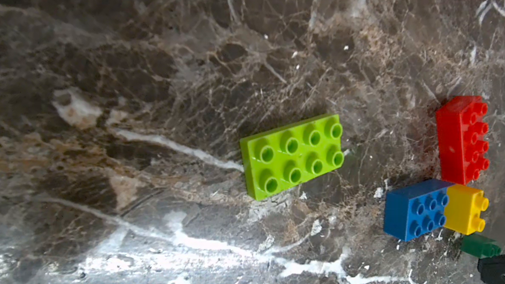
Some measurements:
### wondering how long the yellow brick at (468, 202) is
In cm, please.
About 3.4 centimeters

### From this photo, how wide is the long lime-green studded plastic brick at (290, 154) (cm)?
About 3.1 centimeters

